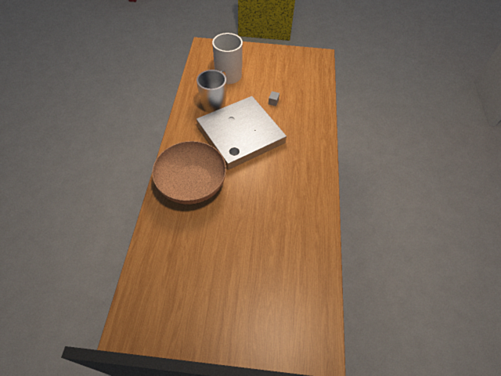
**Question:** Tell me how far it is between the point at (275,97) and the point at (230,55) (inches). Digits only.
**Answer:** 7.8

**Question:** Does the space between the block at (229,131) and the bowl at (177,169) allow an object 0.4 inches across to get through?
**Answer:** Yep

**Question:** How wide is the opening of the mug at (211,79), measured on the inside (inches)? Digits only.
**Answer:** 3.3

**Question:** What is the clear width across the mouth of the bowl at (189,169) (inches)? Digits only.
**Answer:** 7.8

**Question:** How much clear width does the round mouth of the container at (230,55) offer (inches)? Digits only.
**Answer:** 3.5

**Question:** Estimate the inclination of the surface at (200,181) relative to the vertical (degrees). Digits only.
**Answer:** 90

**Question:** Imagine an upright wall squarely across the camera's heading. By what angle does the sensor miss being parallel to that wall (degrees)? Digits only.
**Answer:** 57

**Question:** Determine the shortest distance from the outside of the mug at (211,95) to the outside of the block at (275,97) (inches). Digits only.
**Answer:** 5.5

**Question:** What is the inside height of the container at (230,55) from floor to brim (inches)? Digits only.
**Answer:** 4.9

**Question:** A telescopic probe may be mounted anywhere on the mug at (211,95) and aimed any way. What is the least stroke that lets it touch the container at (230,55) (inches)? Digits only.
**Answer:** 1.0

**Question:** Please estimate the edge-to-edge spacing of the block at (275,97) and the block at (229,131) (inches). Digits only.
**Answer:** 1.8

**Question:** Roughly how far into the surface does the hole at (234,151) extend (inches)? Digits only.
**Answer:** 1.0

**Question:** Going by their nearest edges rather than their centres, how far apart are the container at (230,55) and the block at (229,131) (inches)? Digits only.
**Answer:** 4.5

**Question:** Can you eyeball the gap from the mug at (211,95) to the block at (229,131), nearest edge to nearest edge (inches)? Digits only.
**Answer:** 0.5

